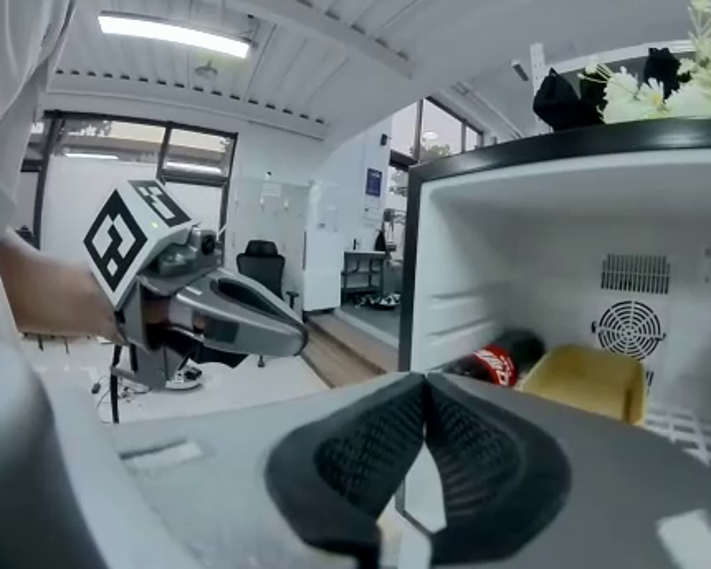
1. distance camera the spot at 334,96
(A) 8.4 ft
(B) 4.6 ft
A
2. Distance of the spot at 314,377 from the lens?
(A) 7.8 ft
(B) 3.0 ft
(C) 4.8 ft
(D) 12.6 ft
A
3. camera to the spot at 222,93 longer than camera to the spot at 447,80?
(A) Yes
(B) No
A
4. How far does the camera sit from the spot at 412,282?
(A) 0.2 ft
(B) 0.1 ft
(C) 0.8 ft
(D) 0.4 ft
C
